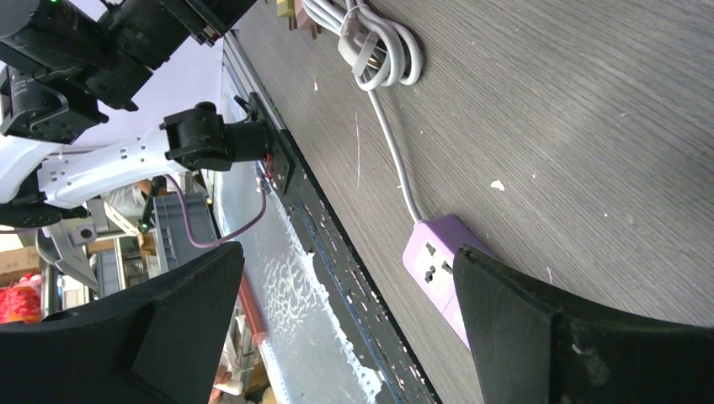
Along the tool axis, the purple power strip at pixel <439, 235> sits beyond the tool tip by 3 inches.
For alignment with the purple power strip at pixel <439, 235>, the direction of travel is right.
